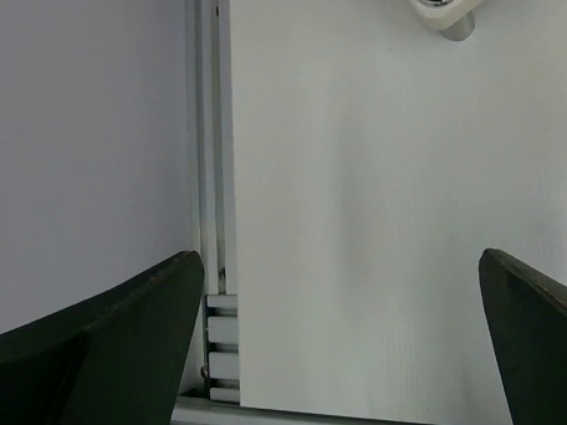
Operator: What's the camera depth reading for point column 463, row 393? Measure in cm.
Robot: about 30.9cm
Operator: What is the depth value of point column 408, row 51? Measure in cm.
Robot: about 33.6cm
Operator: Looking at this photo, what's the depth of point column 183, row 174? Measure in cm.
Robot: about 46.8cm
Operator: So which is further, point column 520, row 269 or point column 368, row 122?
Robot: point column 368, row 122
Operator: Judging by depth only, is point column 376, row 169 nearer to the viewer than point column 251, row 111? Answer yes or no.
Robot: yes
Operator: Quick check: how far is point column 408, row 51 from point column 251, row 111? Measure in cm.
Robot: about 13.3cm
